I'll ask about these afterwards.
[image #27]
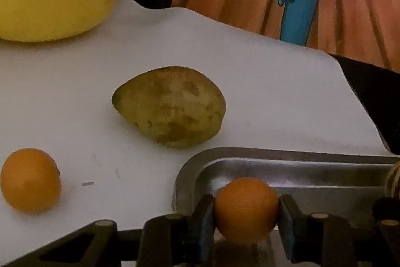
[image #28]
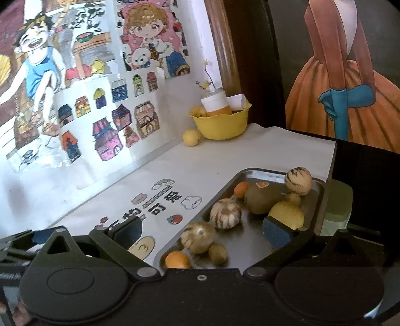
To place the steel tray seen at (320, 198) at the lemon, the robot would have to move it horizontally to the left in the image.
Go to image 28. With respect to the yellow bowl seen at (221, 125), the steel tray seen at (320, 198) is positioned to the right in the frame.
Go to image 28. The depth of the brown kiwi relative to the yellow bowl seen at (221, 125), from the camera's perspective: closer.
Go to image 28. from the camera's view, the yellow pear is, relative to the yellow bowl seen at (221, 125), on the right.
